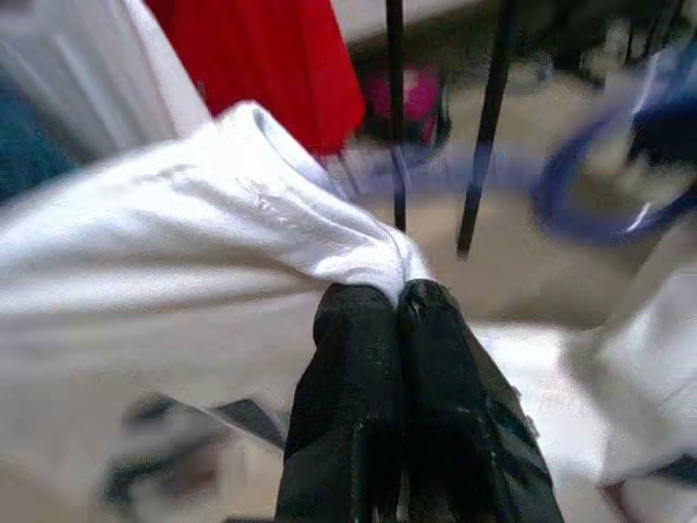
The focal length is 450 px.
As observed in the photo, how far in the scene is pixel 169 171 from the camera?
85 millimetres

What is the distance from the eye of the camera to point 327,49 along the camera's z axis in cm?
43.1

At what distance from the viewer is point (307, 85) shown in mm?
451

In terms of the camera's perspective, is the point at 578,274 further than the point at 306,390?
Yes

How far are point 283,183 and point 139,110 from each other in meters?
0.402

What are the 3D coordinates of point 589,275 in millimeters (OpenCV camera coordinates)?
(518, 25, 950)

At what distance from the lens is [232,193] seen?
83mm

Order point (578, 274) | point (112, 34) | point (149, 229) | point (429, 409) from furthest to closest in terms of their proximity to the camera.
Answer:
point (578, 274)
point (112, 34)
point (149, 229)
point (429, 409)

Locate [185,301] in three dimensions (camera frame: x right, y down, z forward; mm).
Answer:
(-40, 9, 106)

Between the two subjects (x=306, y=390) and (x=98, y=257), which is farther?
(x=98, y=257)

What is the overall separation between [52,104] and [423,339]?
0.524 metres

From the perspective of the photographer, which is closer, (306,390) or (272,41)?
(306,390)

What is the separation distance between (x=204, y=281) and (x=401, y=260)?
4.6 cm

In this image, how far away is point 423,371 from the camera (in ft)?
0.215

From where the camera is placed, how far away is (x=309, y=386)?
66 mm

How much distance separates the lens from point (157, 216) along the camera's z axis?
0.087m

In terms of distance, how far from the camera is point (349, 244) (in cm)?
8.7

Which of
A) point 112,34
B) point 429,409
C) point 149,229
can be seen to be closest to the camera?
point 429,409

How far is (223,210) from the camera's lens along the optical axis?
0.086 meters

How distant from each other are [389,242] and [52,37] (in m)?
0.446

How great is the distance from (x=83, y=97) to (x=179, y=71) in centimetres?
11.3

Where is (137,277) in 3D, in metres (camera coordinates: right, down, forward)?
(-0.049, 0.003, 0.102)

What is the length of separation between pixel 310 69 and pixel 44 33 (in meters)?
0.236
